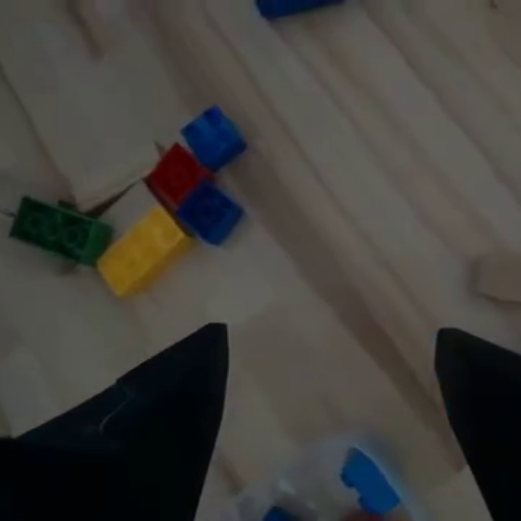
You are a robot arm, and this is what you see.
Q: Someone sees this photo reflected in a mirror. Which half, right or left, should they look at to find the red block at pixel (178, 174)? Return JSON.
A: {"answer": "right"}
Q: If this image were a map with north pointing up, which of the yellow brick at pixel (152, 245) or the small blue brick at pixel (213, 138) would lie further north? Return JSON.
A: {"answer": "the small blue brick"}
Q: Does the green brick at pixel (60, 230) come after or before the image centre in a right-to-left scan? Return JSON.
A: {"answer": "after"}
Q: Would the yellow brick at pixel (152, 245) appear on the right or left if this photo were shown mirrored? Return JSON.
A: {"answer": "right"}
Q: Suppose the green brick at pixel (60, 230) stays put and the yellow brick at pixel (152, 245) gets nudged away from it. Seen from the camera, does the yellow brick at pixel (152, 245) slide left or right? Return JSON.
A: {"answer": "right"}
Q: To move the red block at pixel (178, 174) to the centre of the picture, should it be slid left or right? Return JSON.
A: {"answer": "right"}
